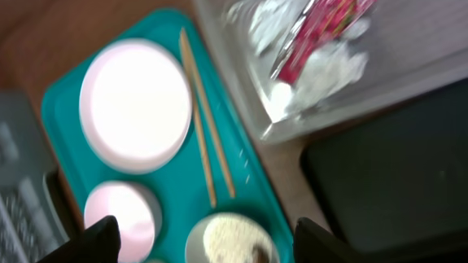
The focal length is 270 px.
Input: In the left-right direction, how far is the teal tray at column 176, row 182 from the fingers in inches? Tell me briefly.
Output: Should be 1.7 inches to the left.
Input: Measured only along the gripper's pointing direction, how far away from the fingertips is the white bowl at column 136, row 94 in inches? Tell me briefly.
Output: 12.0 inches ahead.
Input: How far in front of the tool tip does the teal tray at column 176, row 182 sit along the gripper's axis, ignoring sideways offset in inches? Tell me briefly.
Output: Still 9.9 inches.
Input: Sideways move to line up with the white bowl at column 136, row 94, please. In inches, please. Tell me briefly.
Output: 4.1 inches to the left, approximately.
